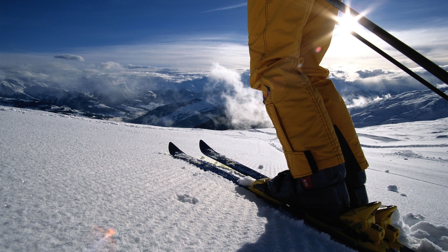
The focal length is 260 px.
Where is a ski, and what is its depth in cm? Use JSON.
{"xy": [200, 163], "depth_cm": 108.3}
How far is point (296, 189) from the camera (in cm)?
70.2
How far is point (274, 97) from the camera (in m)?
0.662
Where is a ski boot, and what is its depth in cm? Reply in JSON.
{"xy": [309, 192], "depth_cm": 67.1}
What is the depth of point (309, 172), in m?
0.646
